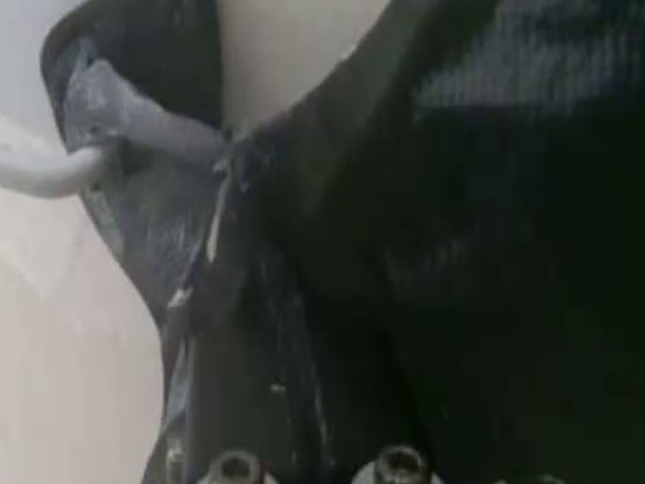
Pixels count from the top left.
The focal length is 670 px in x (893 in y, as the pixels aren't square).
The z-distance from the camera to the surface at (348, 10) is 5.8 in.
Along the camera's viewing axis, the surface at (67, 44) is 5.6 in out.
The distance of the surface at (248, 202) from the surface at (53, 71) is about 2.0 in.
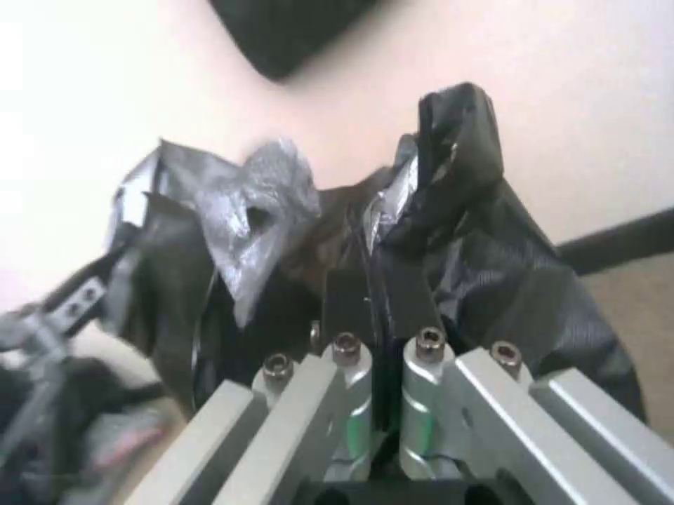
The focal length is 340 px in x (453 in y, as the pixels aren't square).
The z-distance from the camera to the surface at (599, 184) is 18.9 in.
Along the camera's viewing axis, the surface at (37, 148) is 23.0 in out.
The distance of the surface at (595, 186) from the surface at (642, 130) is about 2.8 in.
